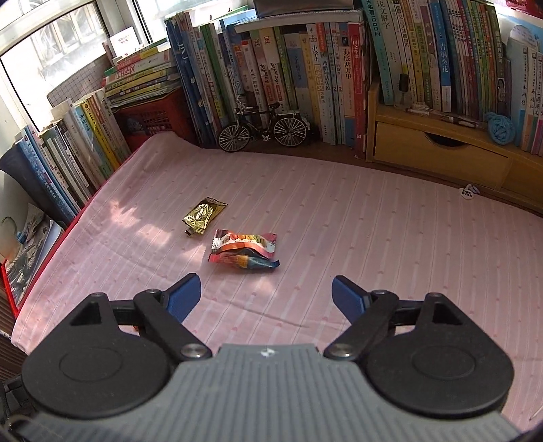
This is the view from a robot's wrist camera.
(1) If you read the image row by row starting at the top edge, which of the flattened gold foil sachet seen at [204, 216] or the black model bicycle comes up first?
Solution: the black model bicycle
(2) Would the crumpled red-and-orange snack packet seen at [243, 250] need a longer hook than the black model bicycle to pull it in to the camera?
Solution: no
